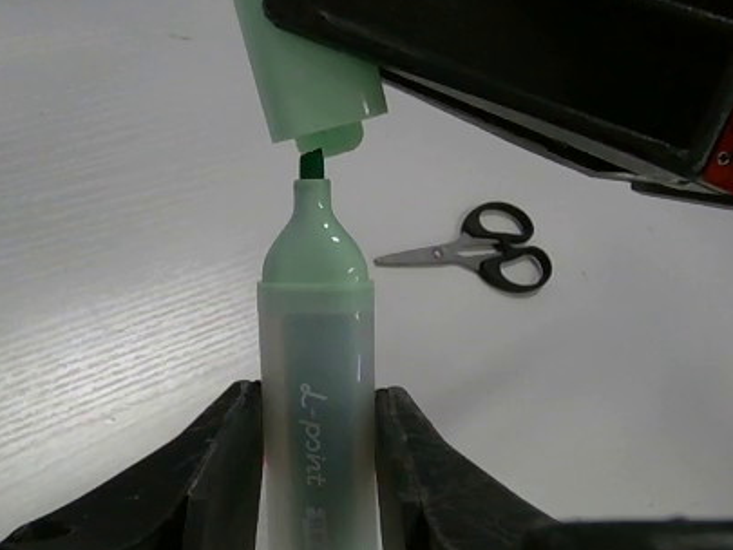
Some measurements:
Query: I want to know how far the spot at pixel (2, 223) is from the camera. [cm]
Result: 28.4
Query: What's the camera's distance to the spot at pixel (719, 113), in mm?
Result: 118
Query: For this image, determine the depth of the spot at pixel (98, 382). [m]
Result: 0.271
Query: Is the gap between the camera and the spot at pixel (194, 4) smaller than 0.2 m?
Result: no
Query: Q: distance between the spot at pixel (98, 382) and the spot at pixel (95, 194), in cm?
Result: 8.8
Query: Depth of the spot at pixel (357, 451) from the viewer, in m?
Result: 0.139
